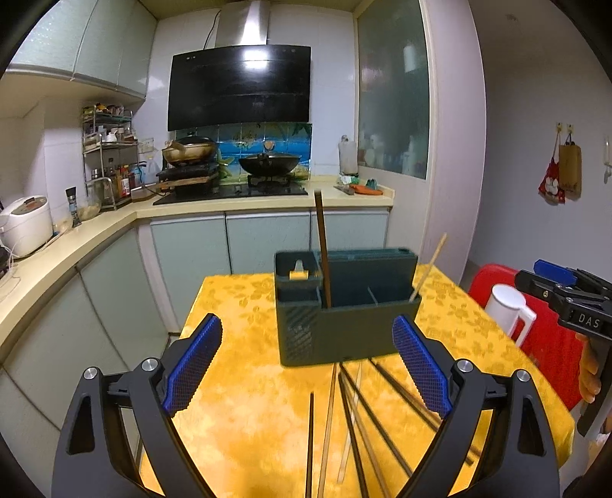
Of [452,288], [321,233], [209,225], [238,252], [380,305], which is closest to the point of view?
[321,233]

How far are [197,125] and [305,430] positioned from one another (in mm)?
1442

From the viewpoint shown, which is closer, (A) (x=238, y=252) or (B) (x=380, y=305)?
(B) (x=380, y=305)

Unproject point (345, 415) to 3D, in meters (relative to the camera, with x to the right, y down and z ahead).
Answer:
(0.053, 0.214, 0.258)

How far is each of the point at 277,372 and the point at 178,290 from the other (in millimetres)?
939

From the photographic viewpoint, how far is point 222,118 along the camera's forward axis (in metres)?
1.125

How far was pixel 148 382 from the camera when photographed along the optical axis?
0.059m

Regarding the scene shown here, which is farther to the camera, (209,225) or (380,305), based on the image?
(209,225)

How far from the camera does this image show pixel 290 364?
33.5 centimetres

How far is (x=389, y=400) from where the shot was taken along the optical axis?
0.273 metres

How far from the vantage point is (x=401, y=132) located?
0.900 metres

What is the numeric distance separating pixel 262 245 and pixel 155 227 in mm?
507

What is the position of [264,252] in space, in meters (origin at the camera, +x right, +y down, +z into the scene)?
(-0.184, -0.008, 1.047)

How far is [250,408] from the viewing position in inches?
10.44

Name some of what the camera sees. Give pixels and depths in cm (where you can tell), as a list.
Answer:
- yellow flowered cloth (245, 329): 41.3 cm
- dark brown chopstick (323, 249): 25.4 cm
- white jug (507, 310)
- pale bamboo chopstick (433, 260)
- dark green utensil holder (344, 325): 30.8 cm

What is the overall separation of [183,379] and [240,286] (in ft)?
1.602

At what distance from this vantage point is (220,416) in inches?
9.66

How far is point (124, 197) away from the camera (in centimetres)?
101.4
